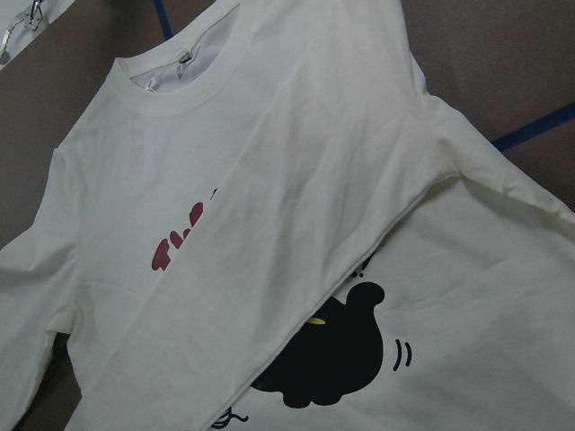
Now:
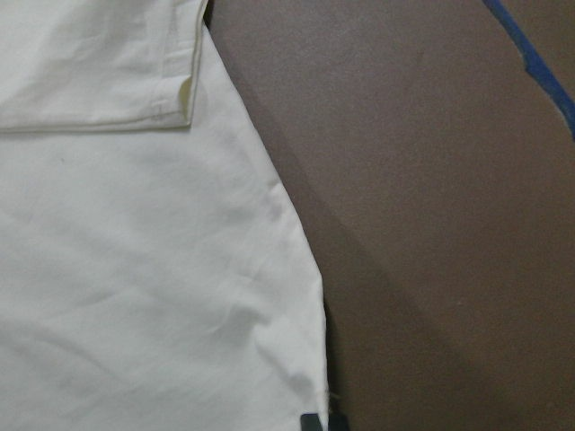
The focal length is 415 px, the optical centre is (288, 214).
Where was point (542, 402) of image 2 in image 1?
out of view
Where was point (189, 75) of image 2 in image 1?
out of view
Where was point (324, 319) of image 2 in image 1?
out of view
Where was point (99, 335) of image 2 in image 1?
out of view
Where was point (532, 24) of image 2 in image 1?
out of view
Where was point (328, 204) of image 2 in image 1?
out of view
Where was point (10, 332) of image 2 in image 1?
out of view
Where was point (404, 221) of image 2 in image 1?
out of view
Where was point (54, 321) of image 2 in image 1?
out of view
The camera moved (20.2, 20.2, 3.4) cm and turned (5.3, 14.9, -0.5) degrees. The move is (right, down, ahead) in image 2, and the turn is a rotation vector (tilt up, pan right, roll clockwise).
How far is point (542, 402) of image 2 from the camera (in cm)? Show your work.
Match in image 1: out of view, so can't triangulate
Depth by eye: about 17.4 cm
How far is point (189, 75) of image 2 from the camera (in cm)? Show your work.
Match in image 1: out of view, so can't triangulate
Depth by eye: about 23.8 cm
